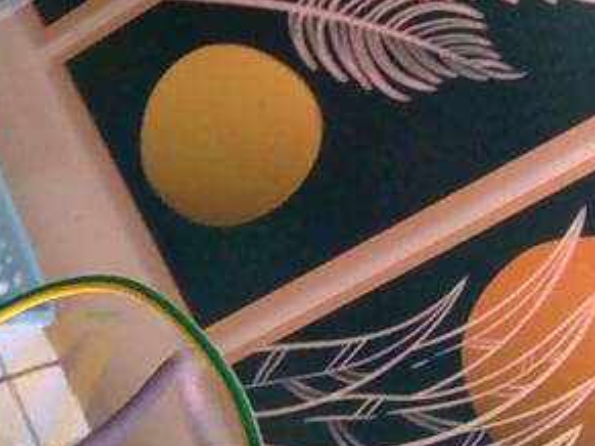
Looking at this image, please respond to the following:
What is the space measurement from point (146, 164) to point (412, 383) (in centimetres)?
32.8

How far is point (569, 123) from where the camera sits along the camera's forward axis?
0.731 metres

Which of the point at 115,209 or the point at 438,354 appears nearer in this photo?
the point at 438,354

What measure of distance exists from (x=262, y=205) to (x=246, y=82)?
4.74 inches

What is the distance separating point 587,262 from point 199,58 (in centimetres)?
40.6

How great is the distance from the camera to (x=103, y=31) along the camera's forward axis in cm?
80.6

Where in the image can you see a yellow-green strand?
[78,287]

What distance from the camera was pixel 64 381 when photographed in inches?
28.17

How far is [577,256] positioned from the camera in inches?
28.62

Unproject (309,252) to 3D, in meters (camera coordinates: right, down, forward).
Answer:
(0.010, 0.028, 0.766)

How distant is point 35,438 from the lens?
0.625 m

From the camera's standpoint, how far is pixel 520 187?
736 mm

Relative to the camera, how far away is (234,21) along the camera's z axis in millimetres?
785

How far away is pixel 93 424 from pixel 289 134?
0.325 m

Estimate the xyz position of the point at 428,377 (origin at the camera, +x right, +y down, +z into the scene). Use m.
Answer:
(0.117, 0.139, 0.745)

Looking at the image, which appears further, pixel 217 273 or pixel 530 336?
pixel 217 273

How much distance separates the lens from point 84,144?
80.5 cm

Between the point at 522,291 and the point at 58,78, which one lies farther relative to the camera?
the point at 58,78
